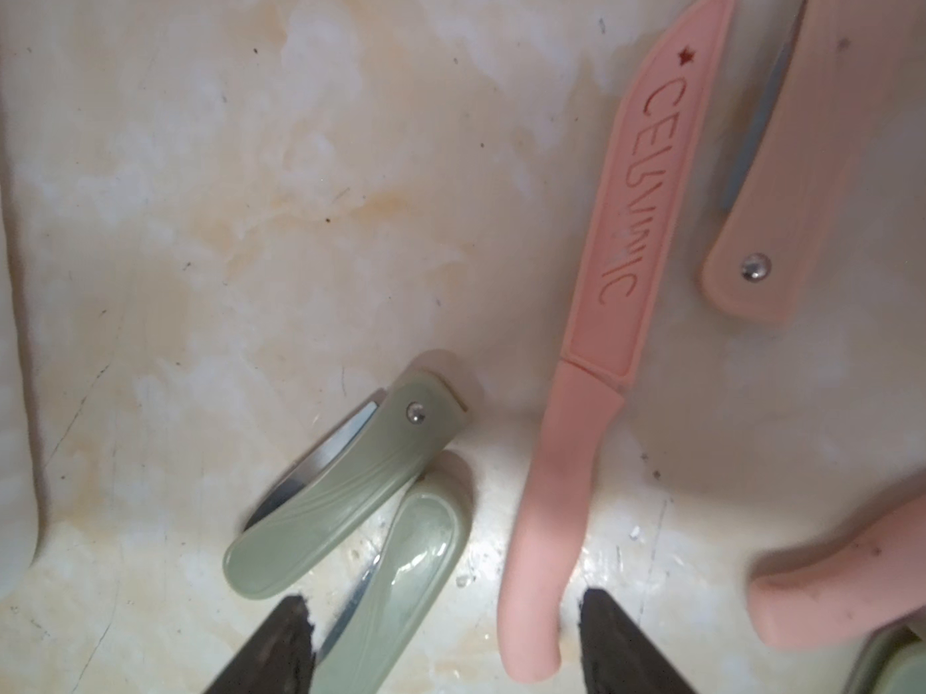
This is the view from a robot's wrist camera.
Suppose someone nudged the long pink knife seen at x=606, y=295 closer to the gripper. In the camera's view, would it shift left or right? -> left
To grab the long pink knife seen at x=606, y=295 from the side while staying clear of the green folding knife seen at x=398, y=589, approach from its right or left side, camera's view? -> right
